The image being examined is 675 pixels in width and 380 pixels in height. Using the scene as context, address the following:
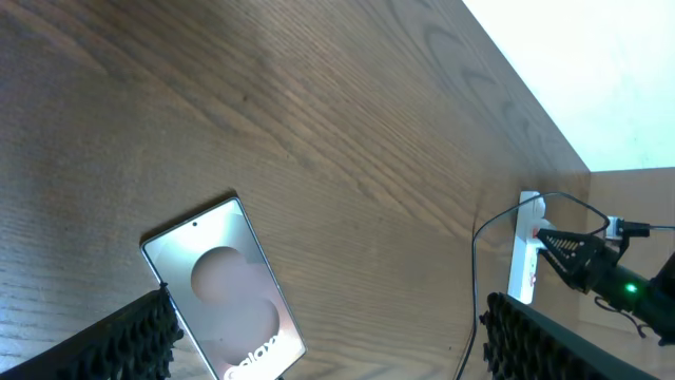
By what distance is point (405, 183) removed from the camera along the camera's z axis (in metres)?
0.428

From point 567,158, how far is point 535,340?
0.947 m

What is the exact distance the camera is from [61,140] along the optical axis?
211 millimetres

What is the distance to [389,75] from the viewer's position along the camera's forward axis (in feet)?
1.343

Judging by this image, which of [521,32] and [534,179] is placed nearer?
[521,32]

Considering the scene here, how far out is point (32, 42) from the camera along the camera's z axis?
202 mm

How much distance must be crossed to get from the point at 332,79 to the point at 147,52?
171 millimetres

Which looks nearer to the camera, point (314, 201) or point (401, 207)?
point (314, 201)

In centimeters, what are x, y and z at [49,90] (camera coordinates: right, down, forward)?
(-17.7, -6.1, 20.7)

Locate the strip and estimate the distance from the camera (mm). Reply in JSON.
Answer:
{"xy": [524, 248], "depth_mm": 615}

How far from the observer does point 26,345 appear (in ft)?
0.658

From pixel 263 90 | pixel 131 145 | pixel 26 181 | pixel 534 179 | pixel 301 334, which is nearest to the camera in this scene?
pixel 26 181

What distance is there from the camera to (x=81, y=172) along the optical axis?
217 millimetres

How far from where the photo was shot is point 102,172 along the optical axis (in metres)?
0.224

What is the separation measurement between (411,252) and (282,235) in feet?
0.633

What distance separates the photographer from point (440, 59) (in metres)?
0.480

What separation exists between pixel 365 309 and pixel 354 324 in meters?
0.021

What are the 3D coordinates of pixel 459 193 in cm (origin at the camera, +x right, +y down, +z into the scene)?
(17.8, 0.5, 51.1)
